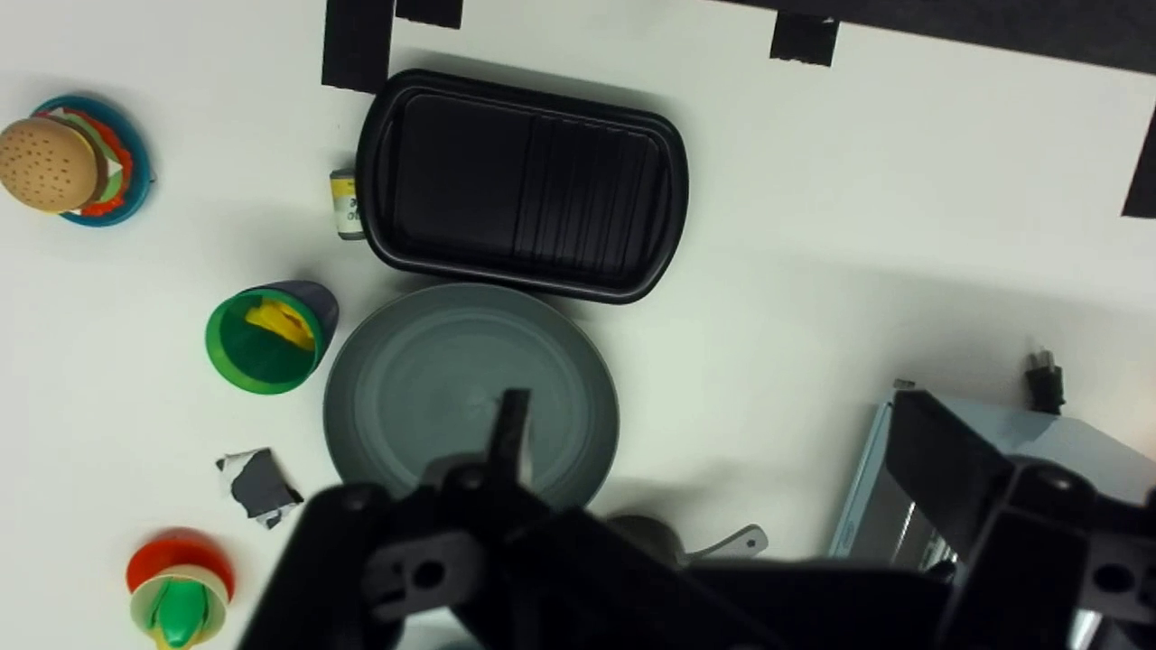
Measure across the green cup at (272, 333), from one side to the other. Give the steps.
Real size: about 8.3 cm
Opposite edges: (264, 284), (282, 393)
Size in pixels = sqrt((282 - 264)^2 + (393 - 284)^2) = 110 px
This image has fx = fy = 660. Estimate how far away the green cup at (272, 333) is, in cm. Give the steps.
Depth = focal length * real size / size in pixels = 660 * 8.3 / 110 = 49.8 cm
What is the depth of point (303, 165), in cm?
53.2
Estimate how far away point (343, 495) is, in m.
0.11
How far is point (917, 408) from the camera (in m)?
0.14
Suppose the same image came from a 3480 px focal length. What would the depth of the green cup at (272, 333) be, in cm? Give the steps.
Depth = focal length * real size / size in pixels = 3480 * 8.3 / 110 = 262.6 cm
